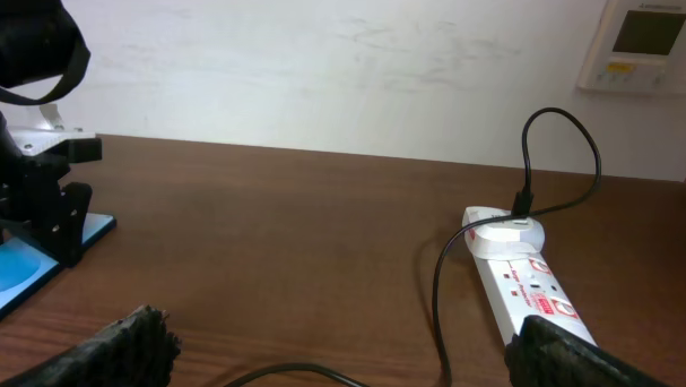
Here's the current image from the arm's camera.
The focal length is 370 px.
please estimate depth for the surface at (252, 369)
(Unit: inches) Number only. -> 10.5
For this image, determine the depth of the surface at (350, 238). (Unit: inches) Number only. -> 16.5
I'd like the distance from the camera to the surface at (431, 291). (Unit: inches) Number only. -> 13.8
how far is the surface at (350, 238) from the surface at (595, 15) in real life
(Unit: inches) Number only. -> 18.2
